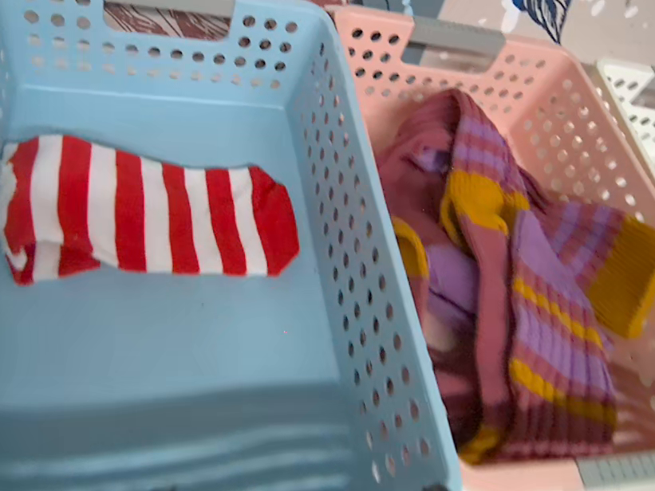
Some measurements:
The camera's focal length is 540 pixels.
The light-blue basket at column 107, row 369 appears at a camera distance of 278 millimeters.
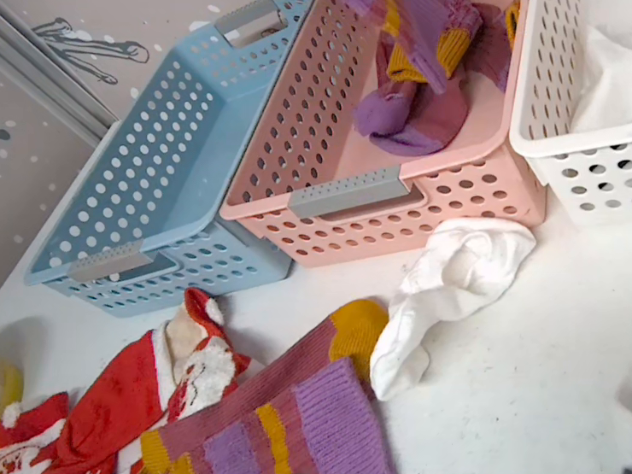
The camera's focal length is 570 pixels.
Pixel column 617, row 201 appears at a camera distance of 284 millimeters.
